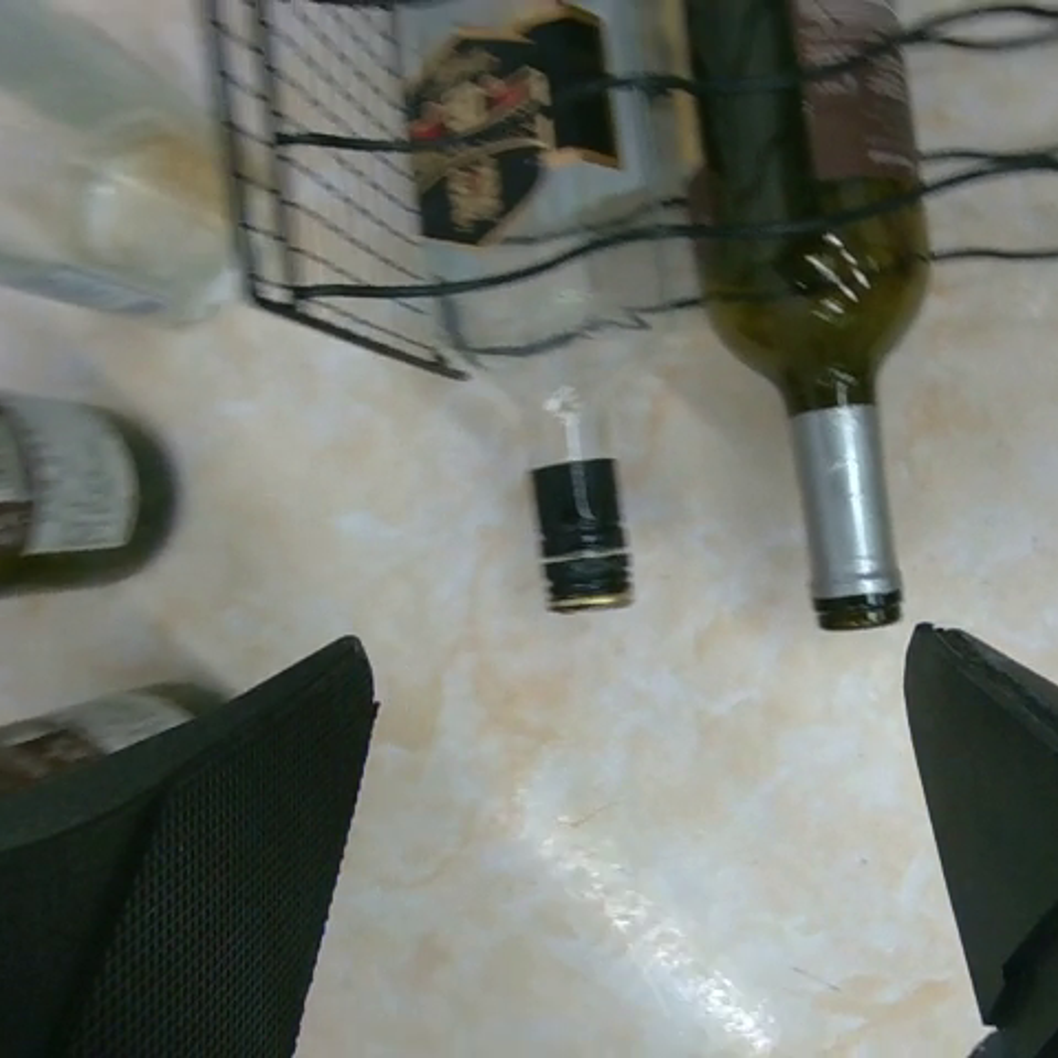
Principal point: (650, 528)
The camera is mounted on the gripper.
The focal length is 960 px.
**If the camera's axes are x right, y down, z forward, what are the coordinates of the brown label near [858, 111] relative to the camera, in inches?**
(2.4, -4.7, 10.7)

